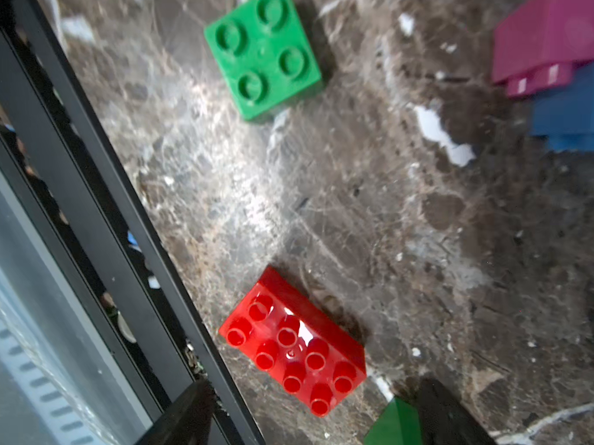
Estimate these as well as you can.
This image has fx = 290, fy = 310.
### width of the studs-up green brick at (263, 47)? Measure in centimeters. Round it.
Around 3 cm

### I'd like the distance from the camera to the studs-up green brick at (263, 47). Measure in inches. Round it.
Around 4 in

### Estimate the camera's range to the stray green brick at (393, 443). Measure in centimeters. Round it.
Around 13 cm

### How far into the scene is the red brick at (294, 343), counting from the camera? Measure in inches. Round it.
Around 5 in

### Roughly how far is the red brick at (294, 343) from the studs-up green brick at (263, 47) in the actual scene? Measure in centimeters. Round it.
Around 11 cm

